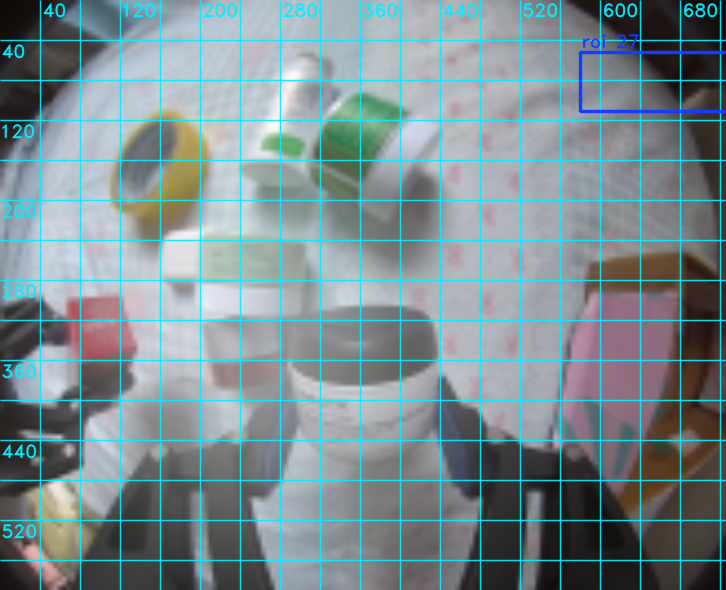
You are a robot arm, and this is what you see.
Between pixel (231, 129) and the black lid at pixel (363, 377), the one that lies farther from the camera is pixel (231, 129).
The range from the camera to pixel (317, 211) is 19.9 cm.
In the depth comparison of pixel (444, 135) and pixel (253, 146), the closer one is pixel (253, 146).
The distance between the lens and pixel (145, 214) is 18.5 cm.
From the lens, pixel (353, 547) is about 20.4 cm away.
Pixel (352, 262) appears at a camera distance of 19.9 cm.
